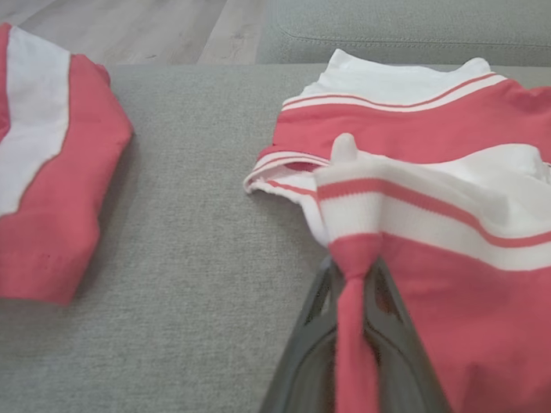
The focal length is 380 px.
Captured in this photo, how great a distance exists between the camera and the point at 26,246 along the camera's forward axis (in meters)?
0.160

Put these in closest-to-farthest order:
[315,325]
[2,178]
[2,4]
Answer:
[315,325] < [2,178] < [2,4]

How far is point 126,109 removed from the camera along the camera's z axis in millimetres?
292

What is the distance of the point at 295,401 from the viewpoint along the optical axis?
61 millimetres

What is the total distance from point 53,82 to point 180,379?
202 millimetres

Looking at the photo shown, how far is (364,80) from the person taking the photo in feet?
0.950

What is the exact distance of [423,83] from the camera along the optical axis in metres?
0.270

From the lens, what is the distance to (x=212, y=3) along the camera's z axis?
1.726 metres

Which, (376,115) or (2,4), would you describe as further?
(2,4)

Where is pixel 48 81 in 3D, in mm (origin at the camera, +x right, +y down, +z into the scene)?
(-131, -73, 255)

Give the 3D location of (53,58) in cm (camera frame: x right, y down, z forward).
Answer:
(-13.4, -9.1, 26.6)

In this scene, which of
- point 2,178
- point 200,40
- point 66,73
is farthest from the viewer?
point 200,40

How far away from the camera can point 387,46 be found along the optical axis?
1.592ft

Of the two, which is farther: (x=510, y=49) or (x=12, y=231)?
(x=510, y=49)

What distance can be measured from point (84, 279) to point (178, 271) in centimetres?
3.9

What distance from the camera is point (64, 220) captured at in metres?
0.175

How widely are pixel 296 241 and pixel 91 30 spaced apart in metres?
1.619

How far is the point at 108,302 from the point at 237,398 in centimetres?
6.9

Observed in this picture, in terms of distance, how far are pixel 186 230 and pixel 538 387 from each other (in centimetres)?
15.6

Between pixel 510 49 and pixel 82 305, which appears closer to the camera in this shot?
pixel 82 305

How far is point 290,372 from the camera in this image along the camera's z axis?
6.7 cm

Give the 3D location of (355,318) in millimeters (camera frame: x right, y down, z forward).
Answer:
(16, 23, 76)

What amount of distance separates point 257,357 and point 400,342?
82 millimetres
